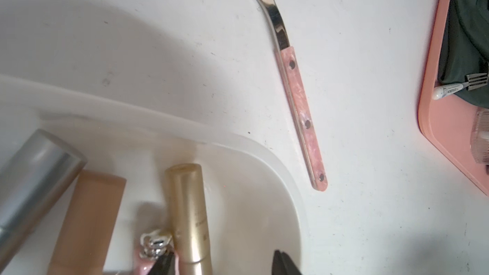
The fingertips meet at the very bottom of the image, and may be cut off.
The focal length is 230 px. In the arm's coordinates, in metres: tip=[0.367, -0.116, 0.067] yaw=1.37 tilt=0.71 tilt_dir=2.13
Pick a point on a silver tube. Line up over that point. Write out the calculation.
Silver tube: at (3, 216)
Where the gripper would land: (188, 230)
Error right in the image ≈ -0.075 m
Error up in the image ≈ 0.021 m
Image right, in the arm's axes = (cos(yaw), sin(yaw)) = (cos(1.37), sin(1.37)) = (0.199, 0.980)
Image up, in the arm's axes = (-sin(yaw), cos(yaw)) = (-0.980, 0.199)
Move = error right × image right + error up × image up = -0.075 × (0.199, 0.980) + 0.021 × (-0.980, 0.199) = (-0.036, -0.069) m
New position = tip + move = (0.367, -0.116) + (-0.036, -0.069) = (0.331, -0.185) m
Length of the move = √((-0.036)² + (-0.069)²) = 0.078 m
Already lined up (within 0.02 m)? 0.078 ≥ 0.02, so no
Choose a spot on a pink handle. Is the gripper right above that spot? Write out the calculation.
Pink handle: at (298, 100)
Where the gripper would land: (188, 230)
Error right in the image ≈ 0.093 m
Error up in the image ≈ 0.072 m
Image right, in the arm's axes = (cos(yaw), sin(yaw)) = (cos(1.37), sin(1.37)) = (0.199, 0.980)
Image up, in the arm's axes = (-sin(yaw), cos(yaw)) = (-0.980, 0.199)
Move = error right × image right + error up × image up = 0.093 × (0.199, 0.980) + 0.072 × (-0.980, 0.199) = (-0.052, 0.105) m
New position = tip + move = (0.367, -0.116) + (-0.052, 0.105) = (0.315, -0.011) m
Length of the move = √((-0.052)² + 0.105²) = 0.117 m
Lined up (within 0.02 m)? 0.117 ≥ 0.02, so no
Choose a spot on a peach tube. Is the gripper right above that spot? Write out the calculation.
Peach tube: at (83, 233)
Where the gripper would land: (188, 230)
Error right in the image ≈ -0.049 m
Error up in the image ≈ 0.009 m
Image right, in the arm's axes = (cos(yaw), sin(yaw)) = (cos(1.37), sin(1.37)) = (0.199, 0.980)
Image up, in the arm's axes = (-sin(yaw), cos(yaw)) = (-0.980, 0.199)
Move = error right × image right + error up × image up = -0.049 × (0.199, 0.980) + 0.009 × (-0.980, 0.199) = (-0.019, -0.046) m
New position = tip + move = (0.367, -0.116) + (-0.019, -0.046) = (0.348, -0.162) m
Length of the move = √((-0.019)² + (-0.046)²) = 0.050 m
Lined up (within 0.02 m)? 0.050 ≥ 0.02, so no
